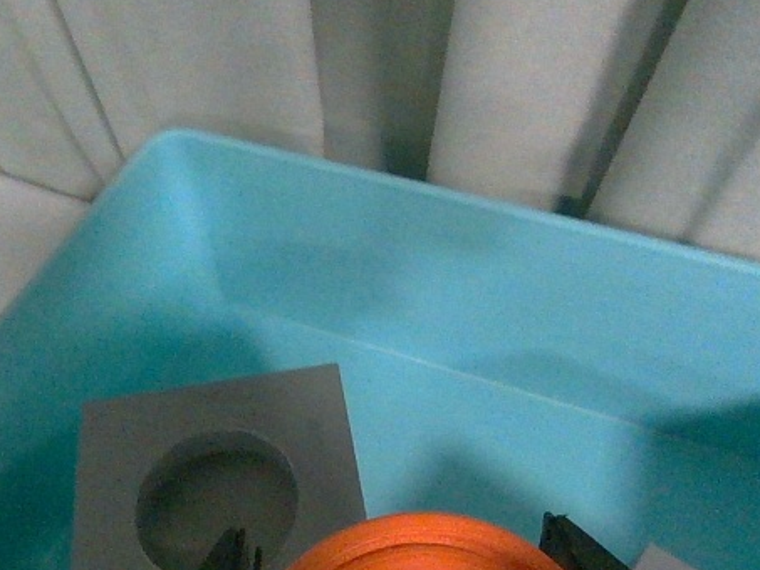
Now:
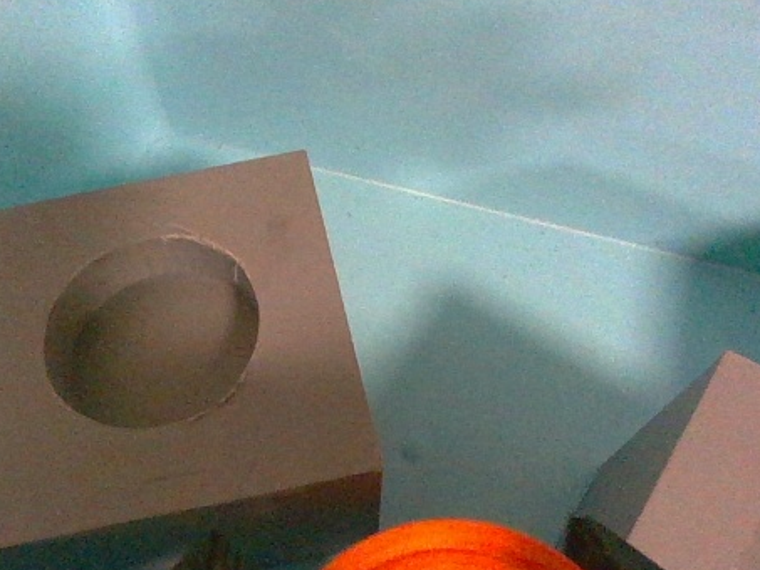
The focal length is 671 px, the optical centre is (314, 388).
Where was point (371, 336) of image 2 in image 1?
[384, 486]
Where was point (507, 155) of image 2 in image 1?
[498, 342]
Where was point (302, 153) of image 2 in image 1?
[333, 363]
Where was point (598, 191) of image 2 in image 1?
[572, 374]
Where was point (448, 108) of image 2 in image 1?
[450, 307]
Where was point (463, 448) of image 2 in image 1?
out of view
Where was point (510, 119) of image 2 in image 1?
[499, 319]
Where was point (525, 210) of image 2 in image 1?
[515, 382]
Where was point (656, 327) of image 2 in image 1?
[622, 488]
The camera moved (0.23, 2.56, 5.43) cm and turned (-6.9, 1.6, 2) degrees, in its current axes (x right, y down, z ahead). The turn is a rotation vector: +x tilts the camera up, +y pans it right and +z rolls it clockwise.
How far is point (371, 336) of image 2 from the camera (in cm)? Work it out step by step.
Match in image 1: (384, 486)
Lens distortion: small
With the camera's turn undone = (384, 486) rotated by (6.9, -1.6, -2) degrees = (366, 402)
Disparity in y = 402 − 336 = 66 px
Pixels from centre = 402 − 388 = 14 px
Depth = (focal length × move down − pixels from centre × move ahead) / disparity = (671 × 2.56 − 14 × 5.43) / 66 = (1717.76 − 76.02) / 66 = 1641.74 / 66 = 24.9 cm
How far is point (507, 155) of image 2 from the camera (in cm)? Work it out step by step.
Match in image 1: (498, 342)
Lens distortion: small
With the camera's turn undone = (498, 342) rotated by (6.9, -1.6, -2) degrees = (478, 254)
Disparity in y = 254 − 155 = 99 px
Pixels from centre = 254 − 388 = -134 px
Depth = (focal length × move down − pixels from centre × move ahead) / disparity = (671 × 2.56 − (-134) × 5.43) / 99 = (1717.76 − (-727.62)) / 99 = 2445.38 / 99 = 24.7 cm
